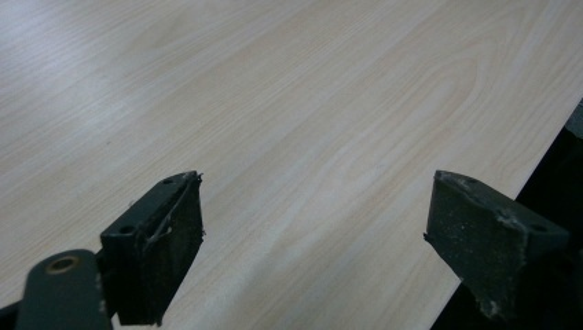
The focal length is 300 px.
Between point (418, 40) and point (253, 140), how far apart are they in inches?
5.60

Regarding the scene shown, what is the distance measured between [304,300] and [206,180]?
79 mm

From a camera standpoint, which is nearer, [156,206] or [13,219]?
[156,206]

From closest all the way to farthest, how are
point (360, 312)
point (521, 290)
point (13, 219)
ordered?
point (521, 290)
point (360, 312)
point (13, 219)

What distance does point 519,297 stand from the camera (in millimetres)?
64

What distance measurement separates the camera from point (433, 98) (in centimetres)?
18.4

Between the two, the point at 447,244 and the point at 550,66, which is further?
the point at 550,66

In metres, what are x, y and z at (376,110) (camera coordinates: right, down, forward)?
(0.051, -0.033, 0.181)

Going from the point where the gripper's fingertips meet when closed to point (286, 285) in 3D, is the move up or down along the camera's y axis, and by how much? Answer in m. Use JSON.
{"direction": "down", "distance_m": 0.045}

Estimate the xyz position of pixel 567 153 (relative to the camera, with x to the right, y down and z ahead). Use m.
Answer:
(0.149, -0.006, 0.160)

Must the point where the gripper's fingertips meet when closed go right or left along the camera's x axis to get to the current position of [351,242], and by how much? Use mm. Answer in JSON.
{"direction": "right", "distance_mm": 18}

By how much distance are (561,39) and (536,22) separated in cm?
2.2

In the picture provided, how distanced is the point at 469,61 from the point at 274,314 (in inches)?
7.85

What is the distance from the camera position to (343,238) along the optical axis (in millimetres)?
141

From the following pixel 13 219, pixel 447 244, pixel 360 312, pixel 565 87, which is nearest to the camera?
pixel 447 244

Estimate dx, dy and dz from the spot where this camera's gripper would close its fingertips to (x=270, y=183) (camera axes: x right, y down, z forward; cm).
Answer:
(-2.1, 0.2, 4.5)

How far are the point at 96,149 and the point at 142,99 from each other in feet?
0.140

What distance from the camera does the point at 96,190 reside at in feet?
0.525

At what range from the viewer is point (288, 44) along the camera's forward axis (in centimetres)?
21.8

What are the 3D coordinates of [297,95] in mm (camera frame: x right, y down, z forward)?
(4, -44, 191)

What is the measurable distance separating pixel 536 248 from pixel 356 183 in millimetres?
97

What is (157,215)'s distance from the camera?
7.2cm

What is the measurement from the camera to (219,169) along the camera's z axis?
164 mm

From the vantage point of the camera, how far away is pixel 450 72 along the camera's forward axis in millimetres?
196

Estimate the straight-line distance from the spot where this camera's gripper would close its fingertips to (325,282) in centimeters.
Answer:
4.8

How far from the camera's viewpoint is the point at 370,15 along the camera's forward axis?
0.232m

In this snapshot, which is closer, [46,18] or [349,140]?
[349,140]
